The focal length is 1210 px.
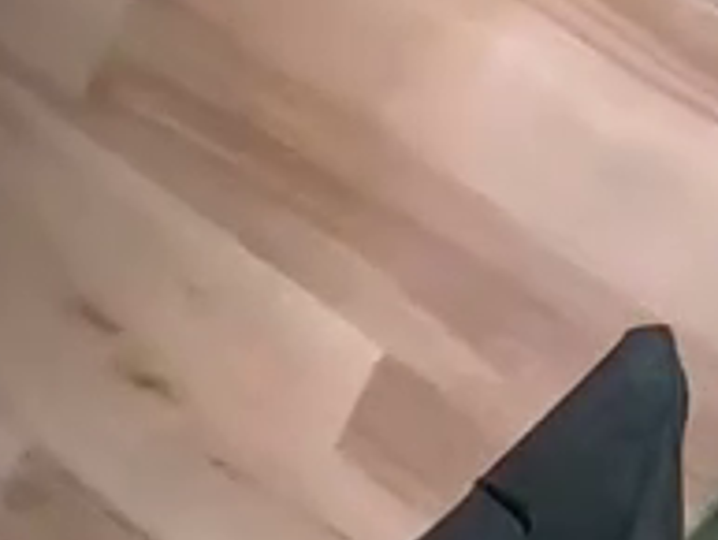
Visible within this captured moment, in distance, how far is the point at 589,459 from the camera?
7.9 cm

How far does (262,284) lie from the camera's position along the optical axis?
1.235 feet

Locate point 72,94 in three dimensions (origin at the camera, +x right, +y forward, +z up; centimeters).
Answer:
(-8.9, 42.4, 5.8)

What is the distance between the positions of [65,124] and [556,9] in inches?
7.02

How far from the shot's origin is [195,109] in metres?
0.394

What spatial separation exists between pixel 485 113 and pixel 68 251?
0.155 meters

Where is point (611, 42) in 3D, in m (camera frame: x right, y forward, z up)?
(0.067, 0.313, 0.060)

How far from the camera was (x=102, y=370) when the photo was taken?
410 mm

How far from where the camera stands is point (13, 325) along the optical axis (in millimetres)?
433

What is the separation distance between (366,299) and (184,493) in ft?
0.277

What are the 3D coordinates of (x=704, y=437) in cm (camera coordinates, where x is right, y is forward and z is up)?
(8.5, 29.3, -4.2)

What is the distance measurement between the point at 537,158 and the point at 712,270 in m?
0.059

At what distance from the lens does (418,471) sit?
34.2 centimetres

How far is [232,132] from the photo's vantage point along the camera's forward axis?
386 millimetres

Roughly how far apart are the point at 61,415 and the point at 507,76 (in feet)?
0.604

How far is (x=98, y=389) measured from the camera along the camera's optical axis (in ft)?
1.346

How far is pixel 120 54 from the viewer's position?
41.3 cm

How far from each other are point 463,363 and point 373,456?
3.8cm
